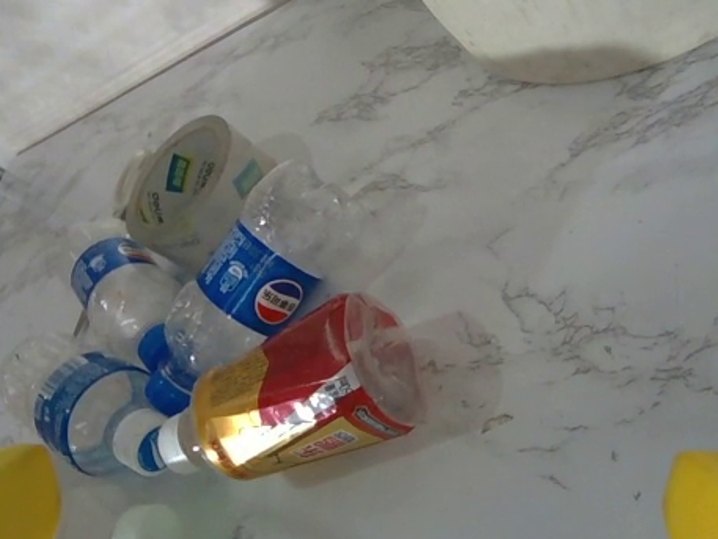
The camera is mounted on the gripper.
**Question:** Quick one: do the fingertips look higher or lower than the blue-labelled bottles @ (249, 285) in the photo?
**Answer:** lower

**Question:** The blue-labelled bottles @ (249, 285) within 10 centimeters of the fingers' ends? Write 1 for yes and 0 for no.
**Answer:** 0

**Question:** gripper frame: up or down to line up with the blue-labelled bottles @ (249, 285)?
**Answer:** down

